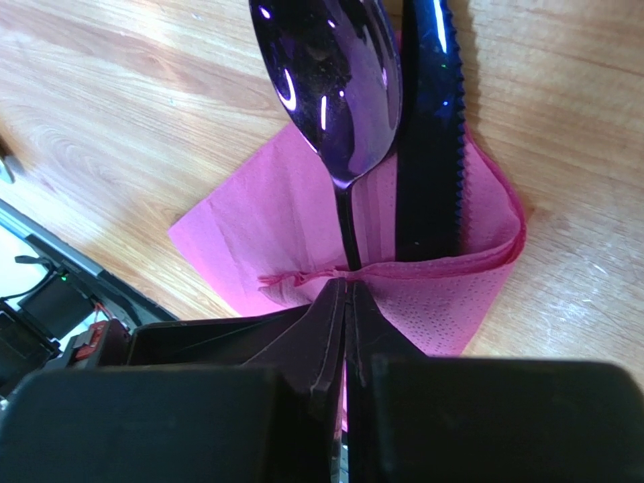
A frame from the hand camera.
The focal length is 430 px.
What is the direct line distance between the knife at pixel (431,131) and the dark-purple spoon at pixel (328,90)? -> approx 1.0 inches
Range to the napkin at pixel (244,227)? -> I'd estimate 7.4 inches.
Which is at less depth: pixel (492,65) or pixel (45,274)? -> Pixel (492,65) is the nearer one.
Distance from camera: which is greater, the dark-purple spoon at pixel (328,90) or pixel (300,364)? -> The dark-purple spoon at pixel (328,90).
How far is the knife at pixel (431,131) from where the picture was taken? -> Roughly 3.8 inches.
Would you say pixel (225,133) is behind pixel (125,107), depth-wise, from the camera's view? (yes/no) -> no
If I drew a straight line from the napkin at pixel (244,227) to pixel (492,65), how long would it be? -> Estimated: 5.0 inches.
